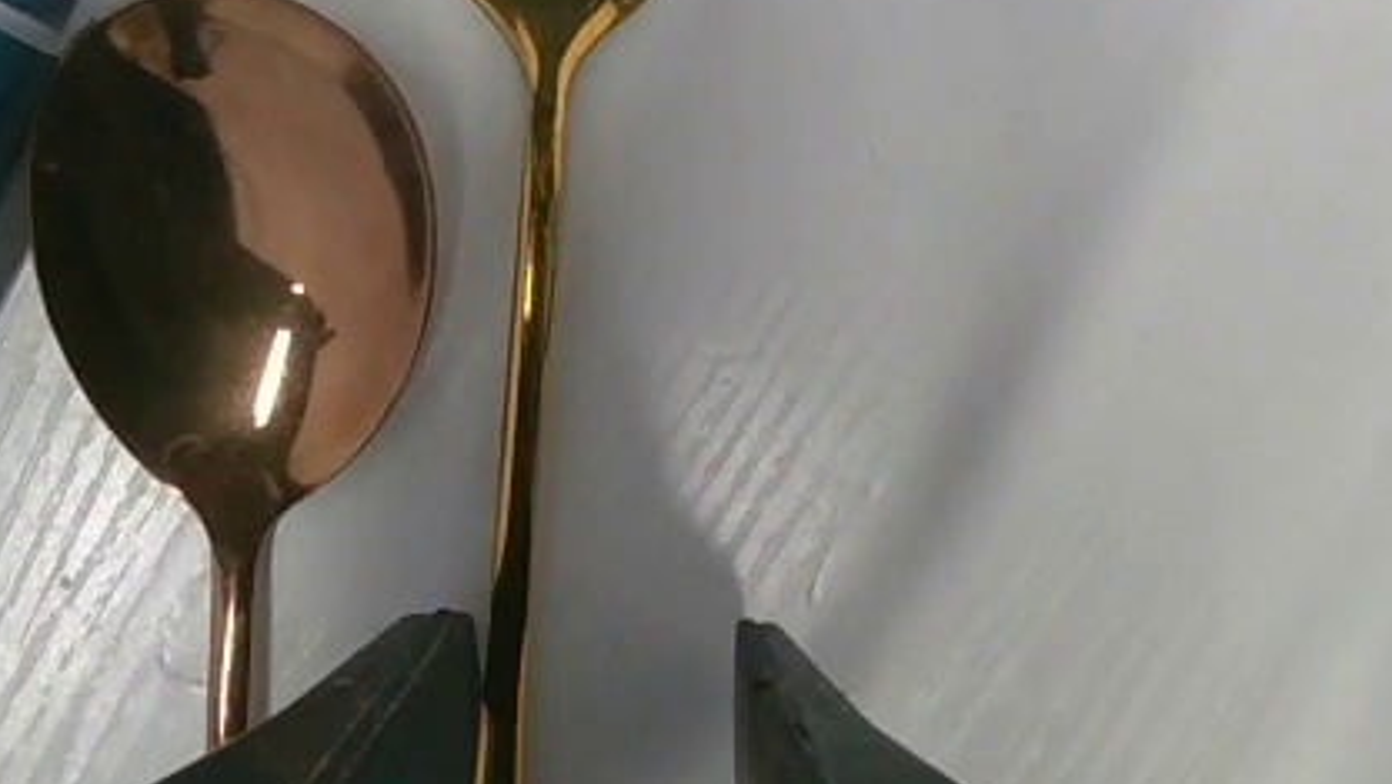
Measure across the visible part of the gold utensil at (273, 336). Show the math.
True span ≈ 3.6 cm
Edges: (96, 403), (430, 277)
Span in pixels = √((430 - 96)² + (403 - 277)²) = 357 px
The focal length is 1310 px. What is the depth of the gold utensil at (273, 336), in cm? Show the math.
Depth = focal length · true span / span in pixels = 1310 · 3.6 / 357 = 13.2 cm
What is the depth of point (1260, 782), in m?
0.170
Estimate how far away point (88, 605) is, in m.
0.144
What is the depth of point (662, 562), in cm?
15.2
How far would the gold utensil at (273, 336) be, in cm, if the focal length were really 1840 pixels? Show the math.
Depth = focal length · true span / span in pixels = 1840 · 3.6 / 357 = 18.6 cm
